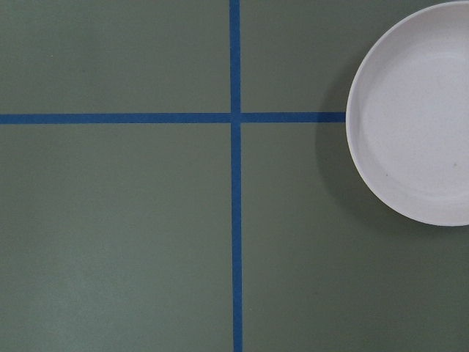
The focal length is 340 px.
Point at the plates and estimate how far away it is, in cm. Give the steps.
Location: (418, 109)
Opposite edges: (407, 16), (407, 217)
Span in the image = 217 - 16 = 201 px
True span ≈ 16.7 cm
Distance = focal length × true span / span in the image = 340 × 16.7 / 201 = 28.2 cm
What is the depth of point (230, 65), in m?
0.315
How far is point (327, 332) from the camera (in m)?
0.351
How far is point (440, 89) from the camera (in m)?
0.301
